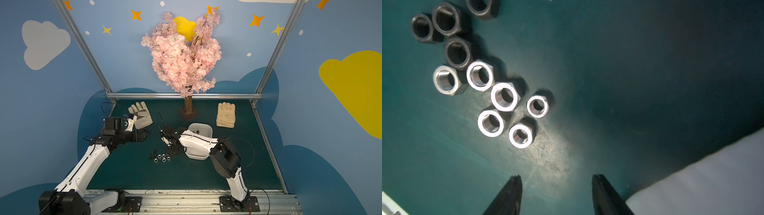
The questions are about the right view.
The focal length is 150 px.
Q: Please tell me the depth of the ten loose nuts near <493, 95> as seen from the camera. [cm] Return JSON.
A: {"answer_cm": 12.6}
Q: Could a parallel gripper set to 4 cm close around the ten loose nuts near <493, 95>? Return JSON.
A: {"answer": true}
